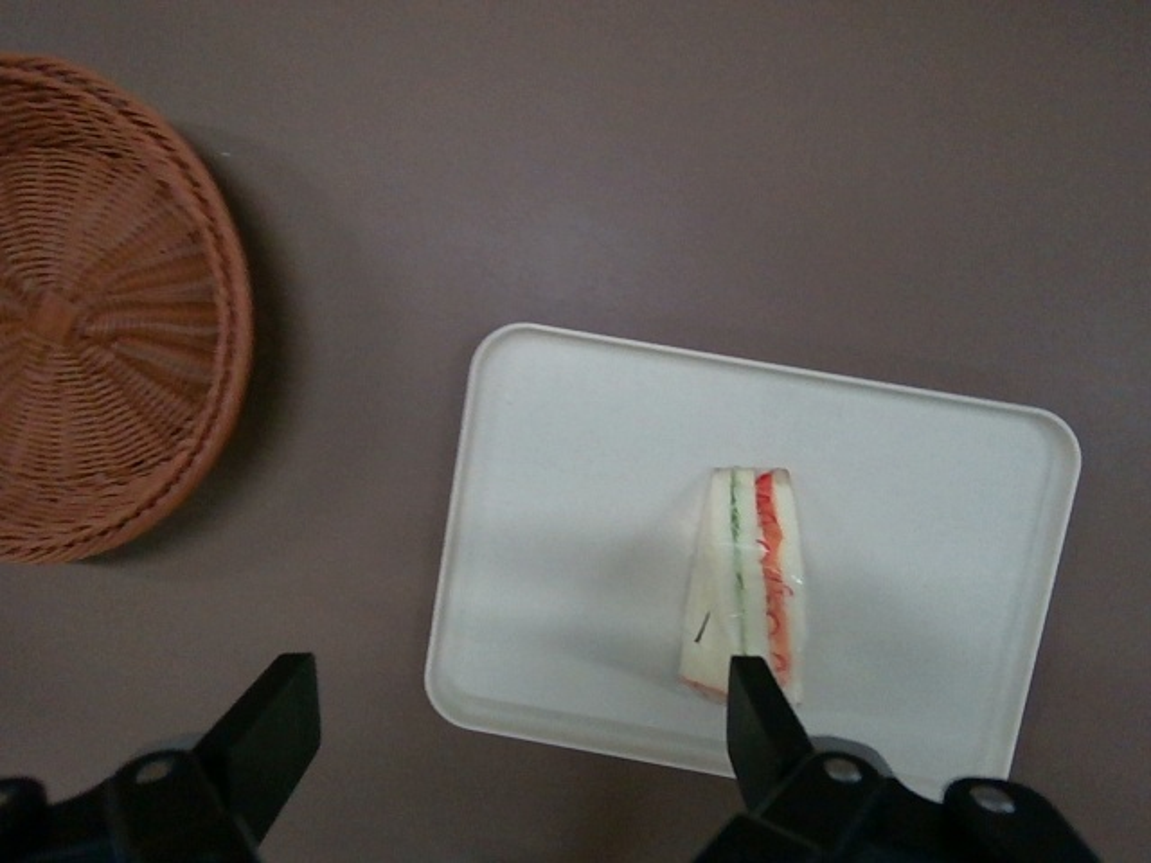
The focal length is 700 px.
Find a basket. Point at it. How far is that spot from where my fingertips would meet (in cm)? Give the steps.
Where the fingertips would meet: at (528, 664), depth ≈ 16.3 cm
Basket: at (126, 304), depth ≈ 43.8 cm
Forward = object depth - fingertip depth = 43.8 - 16.3 = 27.5 cm
Right of the fingertips ≈ -27.5 cm
Down from the fingertips ≈ -13.9 cm
Total distance = √(forward² + right² + down²) = √(27.5² + (-27.5)² + (-13.9)²) = 41.3 cm
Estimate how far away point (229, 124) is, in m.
0.442
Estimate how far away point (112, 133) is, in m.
0.411
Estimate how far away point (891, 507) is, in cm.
44.0
